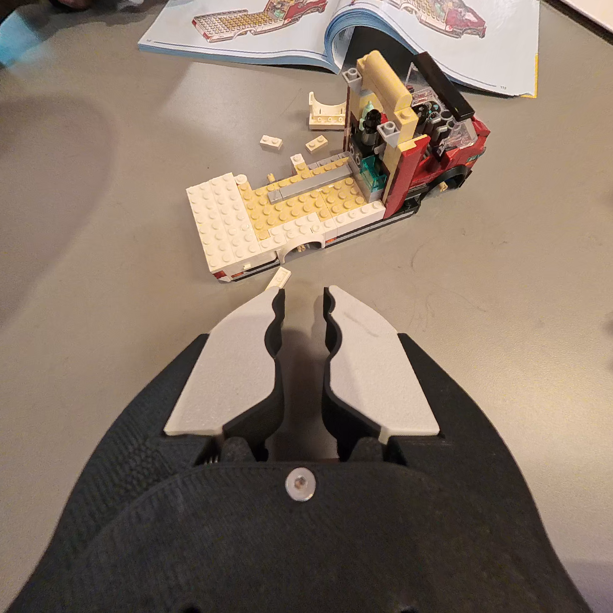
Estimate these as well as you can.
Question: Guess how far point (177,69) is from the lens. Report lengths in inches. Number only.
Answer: 9.4

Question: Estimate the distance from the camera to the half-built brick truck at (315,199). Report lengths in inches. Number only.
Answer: 6.5

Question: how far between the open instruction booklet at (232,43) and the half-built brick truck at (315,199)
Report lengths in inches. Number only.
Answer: 8.0

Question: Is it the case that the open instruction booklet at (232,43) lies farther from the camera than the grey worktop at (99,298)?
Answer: yes

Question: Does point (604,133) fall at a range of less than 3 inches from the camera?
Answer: no

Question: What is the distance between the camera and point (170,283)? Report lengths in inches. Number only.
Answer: 6.8

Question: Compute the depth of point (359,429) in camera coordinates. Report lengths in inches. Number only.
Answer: 2.6

